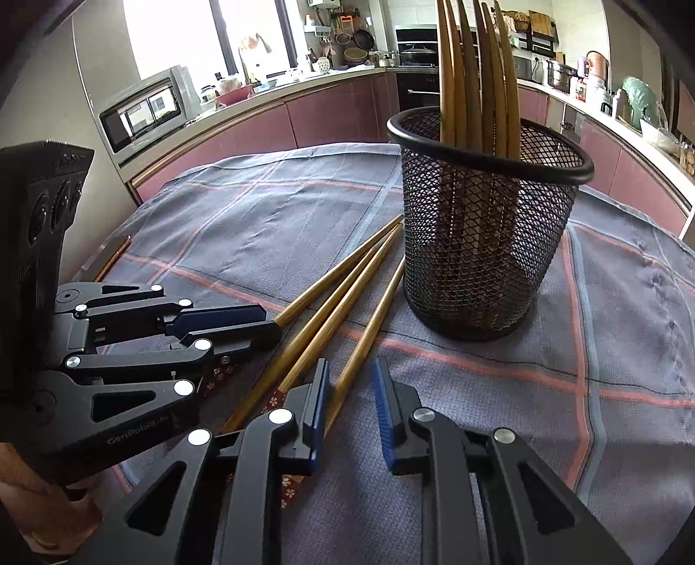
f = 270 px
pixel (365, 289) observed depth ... 0.165 meters.
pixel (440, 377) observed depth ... 0.120 meters.
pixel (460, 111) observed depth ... 0.101 meters.
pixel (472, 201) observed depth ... 0.077 meters.
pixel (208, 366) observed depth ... 0.103 meters.
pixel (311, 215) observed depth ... 0.227 meters.
